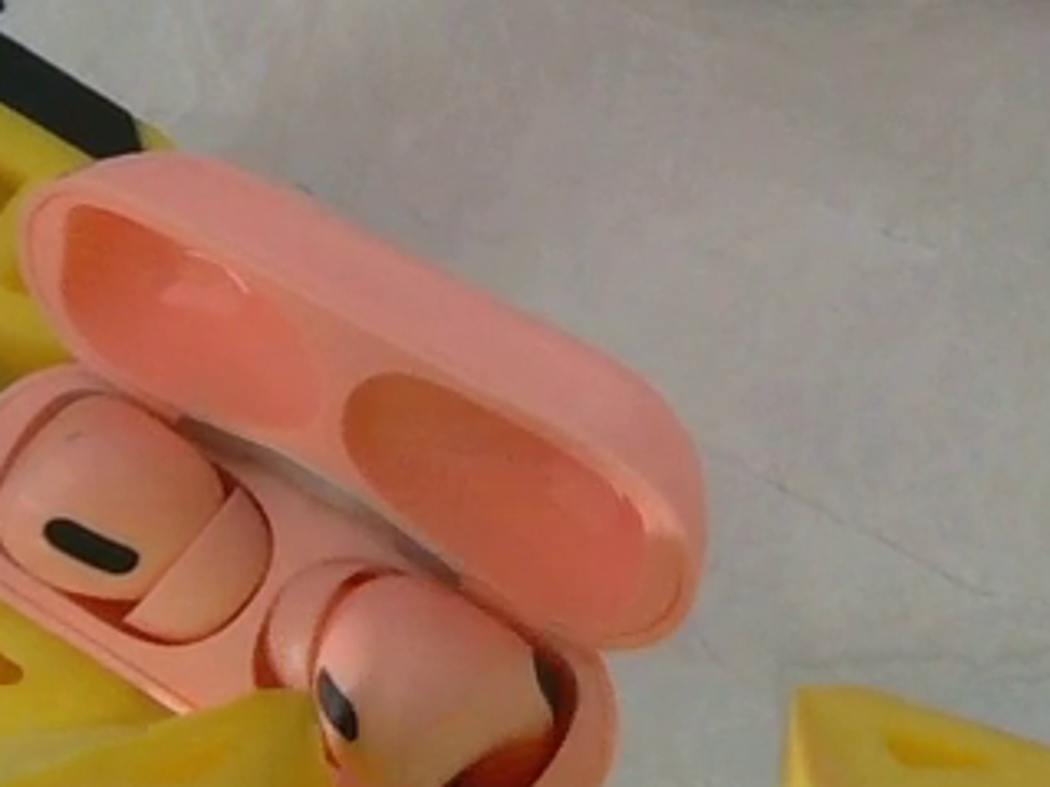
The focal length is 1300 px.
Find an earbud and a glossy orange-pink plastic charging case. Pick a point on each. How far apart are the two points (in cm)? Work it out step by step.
Earbud: pixel (116, 512), depth ~ 9.8 cm
Glossy orange-pink plastic charging case: pixel (406, 426), depth ~ 9.8 cm
Difference in the image plane ~ 2.3 cm
Depth difference = 9.8 - 9.8 = 0.0 cm
Total distance = sqrt(difference in the image plane**2 + depth difference**2) = sqrt(2.3**2 + 0.0**2) = 2.3 cm
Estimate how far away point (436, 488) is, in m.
0.10
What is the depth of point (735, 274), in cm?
38.8
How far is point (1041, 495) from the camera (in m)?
0.34
